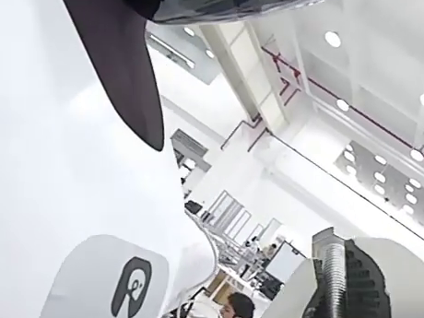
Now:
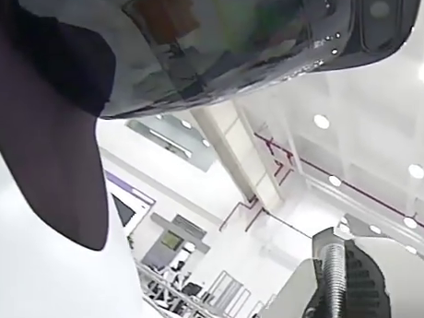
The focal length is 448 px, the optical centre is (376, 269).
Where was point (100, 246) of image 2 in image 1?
[160, 147]
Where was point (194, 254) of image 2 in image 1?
[194, 172]
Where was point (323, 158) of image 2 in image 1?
[331, 79]
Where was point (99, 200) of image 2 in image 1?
[156, 103]
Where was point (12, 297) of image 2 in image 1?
[100, 183]
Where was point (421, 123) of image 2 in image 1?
out of view
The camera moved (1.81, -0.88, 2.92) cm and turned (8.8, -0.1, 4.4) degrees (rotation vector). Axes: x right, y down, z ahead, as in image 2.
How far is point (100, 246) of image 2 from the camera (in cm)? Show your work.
In image 1: (160, 147)
Lens distortion: small
With the camera's turn undone = (160, 147) rotated by (-8.8, 0.1, -4.4) degrees = (161, 235)
Parallax in x = 161 - 100 = 61 px
Pixels from centre = 161 - 376 = -215 px
Depth = (focal length * move right - pixels from centre * move ahead) / parallax = (448 * 1.81 - (-215) * 2.92) / 61 = (810.88 - (-627.8)) / 61 = 1438.68 / 61 = 23.6 cm
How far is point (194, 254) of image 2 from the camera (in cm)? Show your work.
In image 1: (194, 172)
Lens distortion: small
With the camera's turn undone = (194, 172) rotated by (-8.8, 0.1, -4.4) degrees = (194, 256)
Parallax in y = 256 - 254 = 2 px, too small to triangulate
Estimated depth: about 763.9 cm
